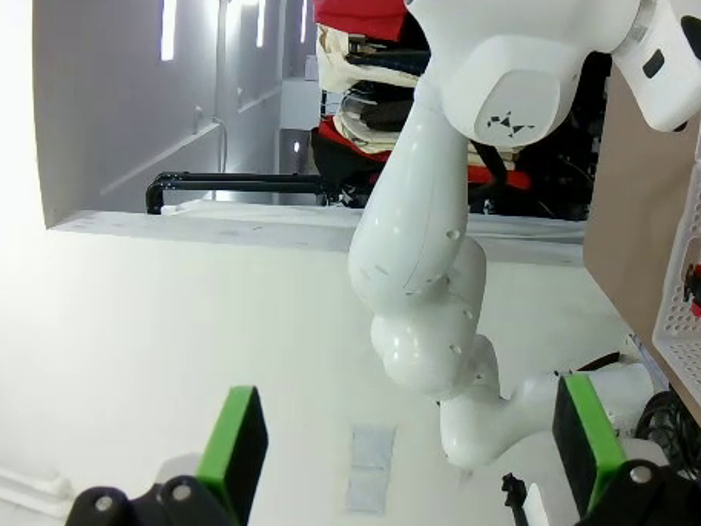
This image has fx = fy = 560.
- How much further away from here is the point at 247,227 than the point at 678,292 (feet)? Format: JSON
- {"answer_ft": 5.3}
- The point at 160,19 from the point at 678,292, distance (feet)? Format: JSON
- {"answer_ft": 9.9}
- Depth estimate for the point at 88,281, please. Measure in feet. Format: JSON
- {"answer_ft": 6.8}
